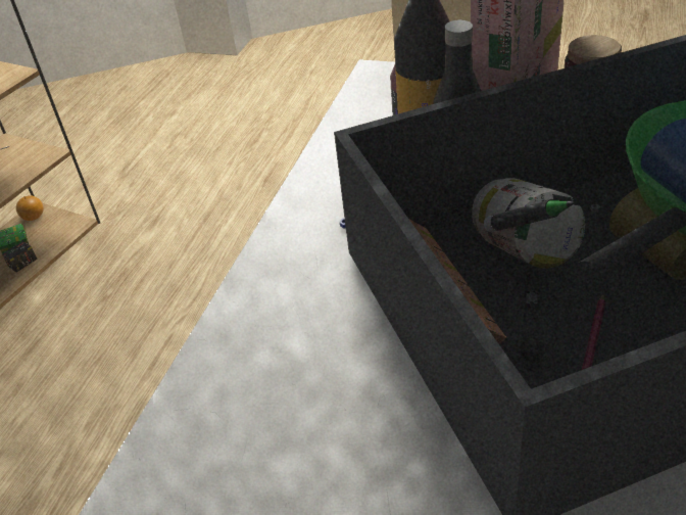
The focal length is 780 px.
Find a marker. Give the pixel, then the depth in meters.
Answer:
(526, 215), 0.746 meters

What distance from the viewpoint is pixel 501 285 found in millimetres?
868

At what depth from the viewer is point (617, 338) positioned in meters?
0.79

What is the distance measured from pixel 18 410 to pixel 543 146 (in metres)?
1.43

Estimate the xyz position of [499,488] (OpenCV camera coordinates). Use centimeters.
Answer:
(13.1, 19.3, 64.8)

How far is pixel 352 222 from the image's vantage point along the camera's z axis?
2.860ft

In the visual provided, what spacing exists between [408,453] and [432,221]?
0.32 metres

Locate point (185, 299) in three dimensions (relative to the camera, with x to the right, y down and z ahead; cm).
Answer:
(-41.5, 11.2, 206.8)

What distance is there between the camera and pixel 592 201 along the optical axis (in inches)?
37.91

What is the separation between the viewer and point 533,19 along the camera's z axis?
3.110 feet

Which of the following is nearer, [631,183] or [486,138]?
[486,138]

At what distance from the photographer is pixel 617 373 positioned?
0.55m

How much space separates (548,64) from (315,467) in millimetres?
652

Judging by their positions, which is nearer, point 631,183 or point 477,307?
point 477,307

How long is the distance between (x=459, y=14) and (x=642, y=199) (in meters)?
1.53

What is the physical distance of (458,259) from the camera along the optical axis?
35.75 inches

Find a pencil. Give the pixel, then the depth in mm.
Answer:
(594, 333), 790 mm

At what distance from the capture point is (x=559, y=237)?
0.80m
